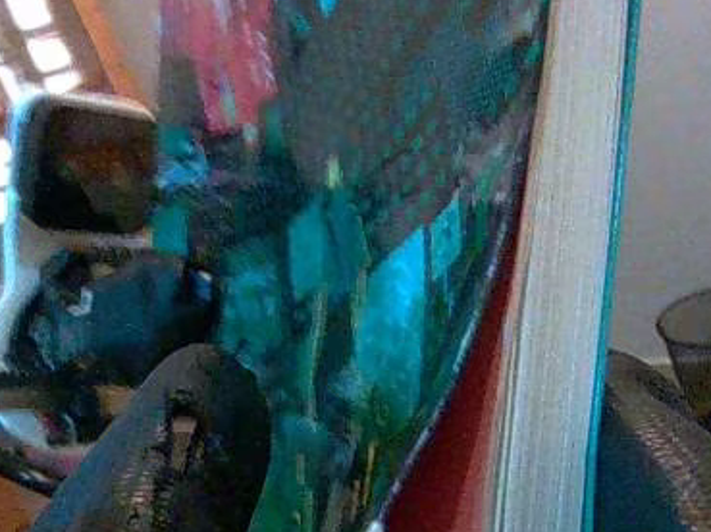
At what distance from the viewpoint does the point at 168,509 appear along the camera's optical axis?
2.60 inches

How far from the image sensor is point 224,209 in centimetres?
17.4

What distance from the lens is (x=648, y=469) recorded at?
0.227 feet

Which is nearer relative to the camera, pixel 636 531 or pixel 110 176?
pixel 636 531

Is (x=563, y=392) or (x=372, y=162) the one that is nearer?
(x=563, y=392)

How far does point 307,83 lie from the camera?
14.0 cm

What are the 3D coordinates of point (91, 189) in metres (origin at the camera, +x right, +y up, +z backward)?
(-0.084, 0.024, -0.241)

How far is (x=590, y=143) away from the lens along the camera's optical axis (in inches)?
3.11

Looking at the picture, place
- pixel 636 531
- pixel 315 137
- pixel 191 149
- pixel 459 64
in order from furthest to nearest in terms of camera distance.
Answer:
pixel 191 149 → pixel 315 137 → pixel 459 64 → pixel 636 531

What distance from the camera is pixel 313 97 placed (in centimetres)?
13.8

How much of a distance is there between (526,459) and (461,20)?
52 mm

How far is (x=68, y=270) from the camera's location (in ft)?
0.790

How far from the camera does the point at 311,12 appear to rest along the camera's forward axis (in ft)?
0.452

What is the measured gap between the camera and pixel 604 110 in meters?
0.080

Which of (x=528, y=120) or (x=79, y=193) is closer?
(x=528, y=120)

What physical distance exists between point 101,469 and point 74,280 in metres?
0.184

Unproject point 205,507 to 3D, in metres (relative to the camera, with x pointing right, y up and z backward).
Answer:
(-0.014, -0.022, -0.069)

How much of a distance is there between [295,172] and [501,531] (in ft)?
0.283

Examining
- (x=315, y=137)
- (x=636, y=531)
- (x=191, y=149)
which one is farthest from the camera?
(x=191, y=149)

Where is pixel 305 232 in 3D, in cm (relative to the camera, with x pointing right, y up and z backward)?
(-0.9, 0.6, -13.8)
